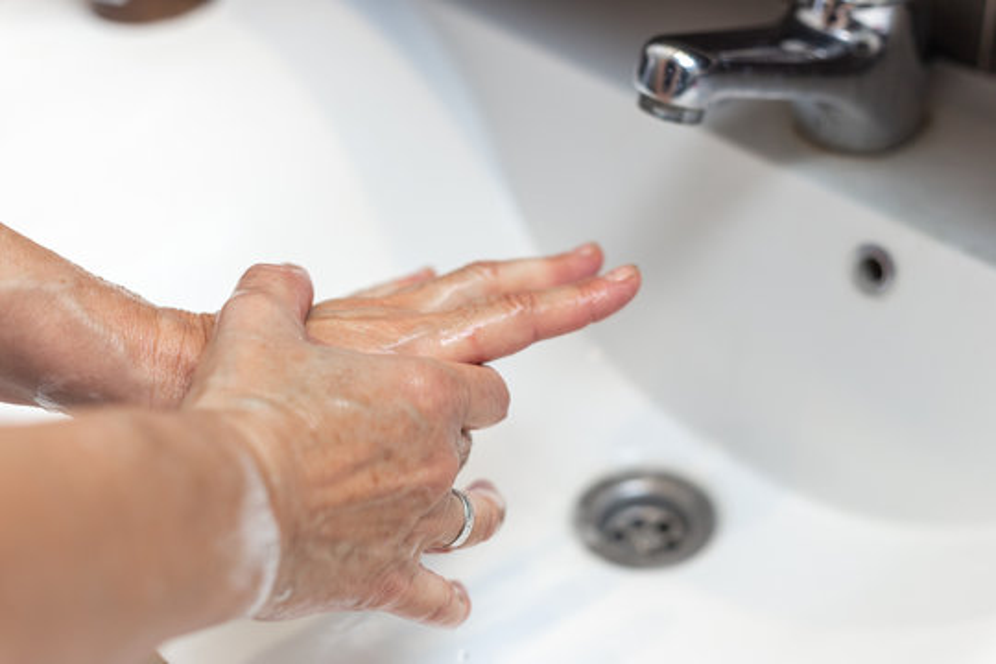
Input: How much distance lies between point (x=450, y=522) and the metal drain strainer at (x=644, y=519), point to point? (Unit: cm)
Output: 21
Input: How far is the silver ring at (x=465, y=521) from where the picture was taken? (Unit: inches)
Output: 27
